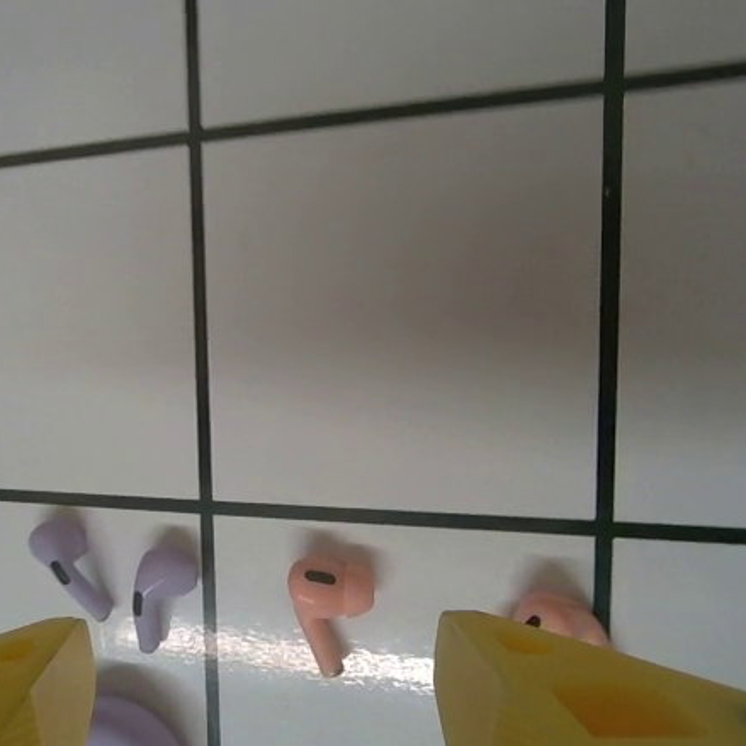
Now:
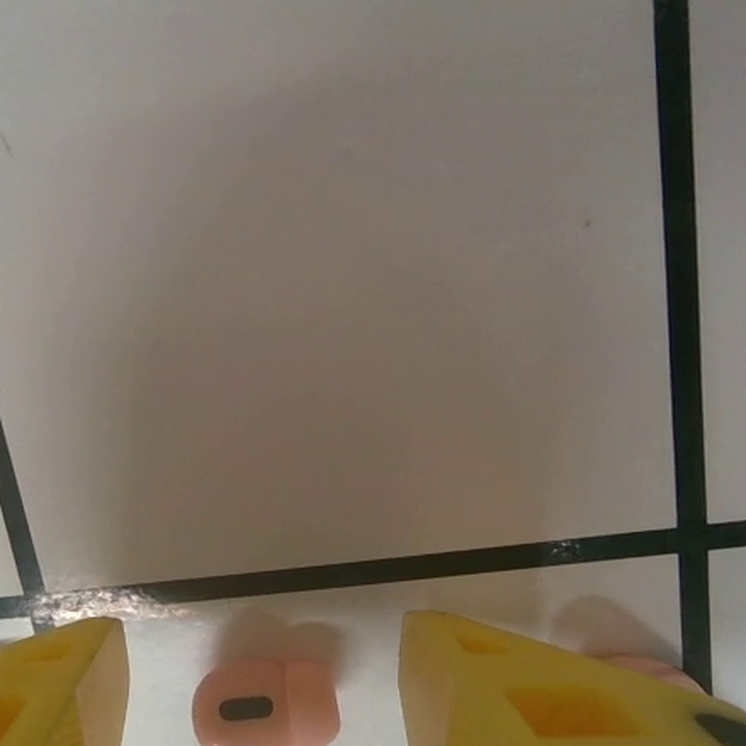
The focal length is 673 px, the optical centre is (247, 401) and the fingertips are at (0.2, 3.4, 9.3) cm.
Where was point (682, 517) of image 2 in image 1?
[598, 514]
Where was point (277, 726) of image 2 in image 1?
[337, 593]
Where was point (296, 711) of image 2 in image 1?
[349, 587]
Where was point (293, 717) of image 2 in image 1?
[346, 591]
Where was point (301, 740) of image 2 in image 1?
[349, 606]
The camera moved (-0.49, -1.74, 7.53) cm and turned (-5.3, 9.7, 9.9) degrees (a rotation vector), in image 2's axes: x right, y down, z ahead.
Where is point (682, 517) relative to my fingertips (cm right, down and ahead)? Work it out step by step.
Same point in image 1: (598, 514)
Lens distortion: small
Without the rotation = (598, 514) rotated by (5.3, -9.7, -9.9) degrees = (470, 398)
Shift in x = 470 - 682 = -212 px
Pixels from centre = 470 - 247 = 223 px
Depth = (focal length × move right - pixels from centre × move ahead) / shift = (673 × (-0.49) - 223 × 7.53) / (-212) = (-329.77 - 1679.19) / (-212) = -2008.96 / (-212) = 9.5 cm
Right of the camera = (x - centre x) × depth / focal length = (682 - 247) × 9.5 / 673 = 6.1 cm
Down from the camera = (y - centre y) × depth / focal length = (517 - 401) × 9.5 / 673 = 1.6 cm
Offset = (right, down, depth) - fingertips = (6.1, 1.6, 9.5) - (0.2, 3.4, 9.3) = (5.9, -1.8, 0.2) cm
Between the fingers? no
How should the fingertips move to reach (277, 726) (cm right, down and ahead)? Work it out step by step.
Same point in image 1: (337, 593)
Lens distortion: small
Without the rotation = (337, 593) rotated by (5.3, -9.7, -9.9) degrees = (248, 518)
Shift in y = 518 - 726 = -208 px
Pixels from centre = 518 - 401 = 117 px
Depth = (focal length × move down - pixels from centre × move ahead) / shift = (673 × (-1.74) - 117 × 7.53) / (-208) = (-1171.02 - 881.01) / (-208) = -2052.03 / (-208) = 9.9 cm
Right of the camera = (x - centre x) × depth / focal length = (277 - 247) × 9.9 / 673 = 0.4 cm
Down from the camera = (y - centre y) × depth / focal length = (726 - 401) × 9.9 / 673 = 4.8 cm
Offset = (right, down, depth) - fingertips = (0.4, 4.8, 9.9) - (0.2, 3.4, 9.3) = (0.2, 1.4, 0.6) cm
Between the fingers? maybe
